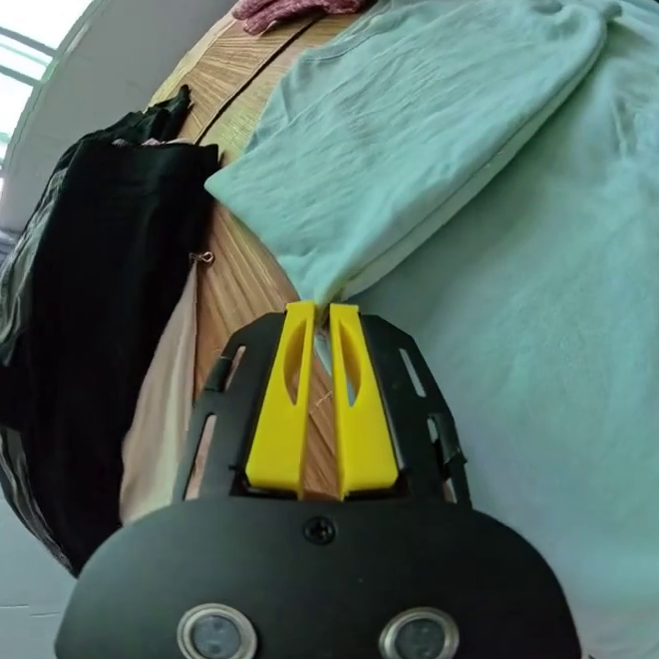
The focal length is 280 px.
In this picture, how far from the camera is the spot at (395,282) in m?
0.212
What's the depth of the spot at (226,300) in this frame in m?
0.318
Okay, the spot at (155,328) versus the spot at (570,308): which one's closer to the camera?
spot at (570,308)
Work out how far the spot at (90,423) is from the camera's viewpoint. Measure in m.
0.304
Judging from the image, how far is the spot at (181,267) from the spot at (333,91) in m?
0.304
